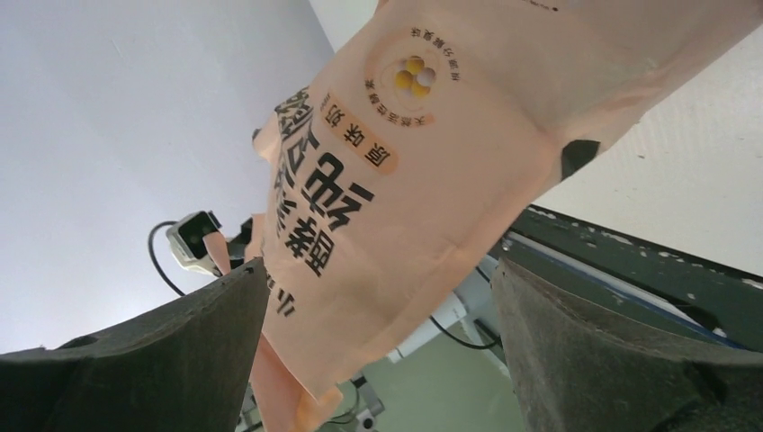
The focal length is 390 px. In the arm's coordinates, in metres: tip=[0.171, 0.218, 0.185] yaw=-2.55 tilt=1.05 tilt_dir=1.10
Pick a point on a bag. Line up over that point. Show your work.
Bag: pixel (467, 128)
Spot straight below the gripper: (712, 42)
Offset right in the image ≈ -0.023 m
Offset up in the image ≈ 0.013 m (measured parallel to the ground, though from here the point appears below the landing spot)
Image right, in the arm's axes = (cos(yaw), sin(yaw)) = (cos(-2.55), sin(-2.55)) = (-0.830, -0.558)
Image up, in the arm's axes = (-sin(yaw), cos(yaw)) = (0.558, -0.830)
Move = offset right × image right + offset up × image up = -0.023 × (-0.830, -0.558) + 0.013 × (0.558, -0.830) = (0.026, 0.002) m
New position = tip + move = (0.171, 0.218) + (0.026, 0.002) = (0.197, 0.220) m
Distance to move = √(0.026² + 0.002²) = 0.026 m
Lined up to begin with (within 0.02 m)? 0.026 ≥ 0.02, so no
